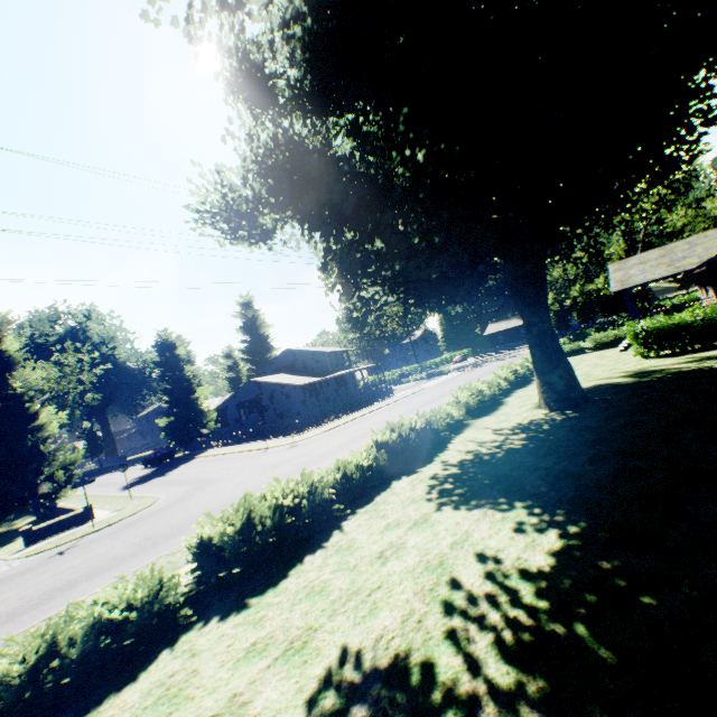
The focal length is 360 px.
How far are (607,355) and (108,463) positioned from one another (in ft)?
267

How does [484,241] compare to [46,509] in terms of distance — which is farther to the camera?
[46,509]

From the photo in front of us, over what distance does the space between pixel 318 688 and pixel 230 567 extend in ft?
13.1

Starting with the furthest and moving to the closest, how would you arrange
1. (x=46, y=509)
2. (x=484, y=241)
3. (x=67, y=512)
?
(x=46, y=509) > (x=67, y=512) > (x=484, y=241)

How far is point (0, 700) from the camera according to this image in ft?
18.0

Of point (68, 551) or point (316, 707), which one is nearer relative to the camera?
point (316, 707)

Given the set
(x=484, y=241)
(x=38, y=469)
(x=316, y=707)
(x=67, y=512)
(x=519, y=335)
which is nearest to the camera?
(x=316, y=707)

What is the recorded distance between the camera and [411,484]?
11.4 meters

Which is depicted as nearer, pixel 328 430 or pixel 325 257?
pixel 325 257

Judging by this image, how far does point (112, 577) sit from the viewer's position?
35.2 feet

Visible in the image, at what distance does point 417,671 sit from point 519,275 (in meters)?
15.2

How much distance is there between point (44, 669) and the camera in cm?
579

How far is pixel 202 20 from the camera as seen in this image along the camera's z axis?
9672 mm

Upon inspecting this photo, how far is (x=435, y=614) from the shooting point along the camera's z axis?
18.0 feet

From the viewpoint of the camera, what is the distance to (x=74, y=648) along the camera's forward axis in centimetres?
595

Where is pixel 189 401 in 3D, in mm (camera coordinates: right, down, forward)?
(-20944, 5358, 44531)

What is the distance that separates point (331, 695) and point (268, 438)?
3152cm

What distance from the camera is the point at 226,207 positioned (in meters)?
13.1

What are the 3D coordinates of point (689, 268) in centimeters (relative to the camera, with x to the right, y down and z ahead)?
(2004, -546, 2170)

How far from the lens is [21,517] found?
29.6m

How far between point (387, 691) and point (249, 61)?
14285 millimetres

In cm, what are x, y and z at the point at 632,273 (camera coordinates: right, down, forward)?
(1911, -590, 2502)

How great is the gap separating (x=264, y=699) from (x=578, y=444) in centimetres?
1014
